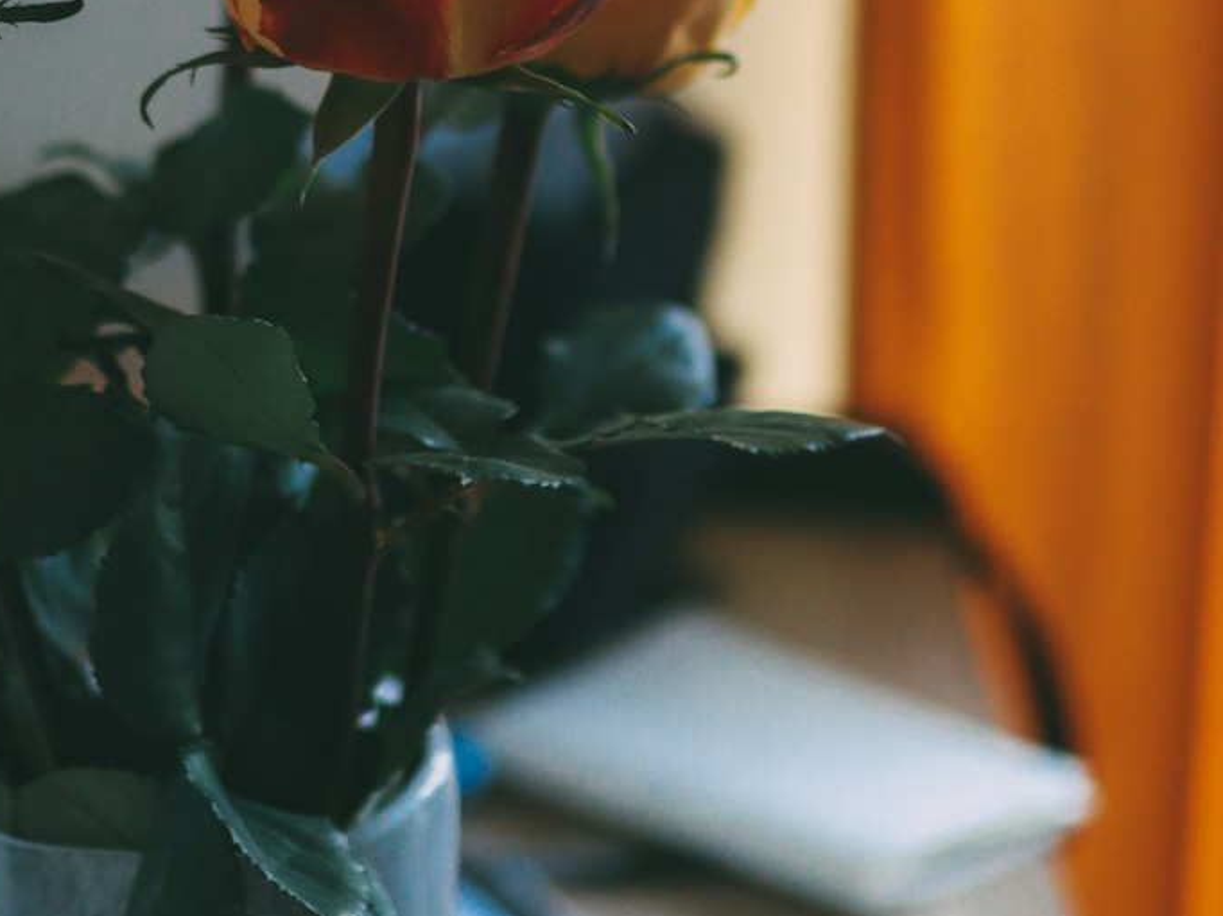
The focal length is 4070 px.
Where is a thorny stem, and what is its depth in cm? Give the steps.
Location: (368, 388)
Endpoints: (346, 818), (395, 92)
Size in the image = √((395 − 346)² + (818 − 92)²) = 728 px
Actual size ≈ 10.3 cm
Depth = focal length × actual size ÷ size in the image = 4070 × 10.3 ÷ 728 = 57.6 cm
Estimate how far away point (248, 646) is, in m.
0.615
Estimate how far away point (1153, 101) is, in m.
1.123
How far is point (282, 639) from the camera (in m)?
0.618
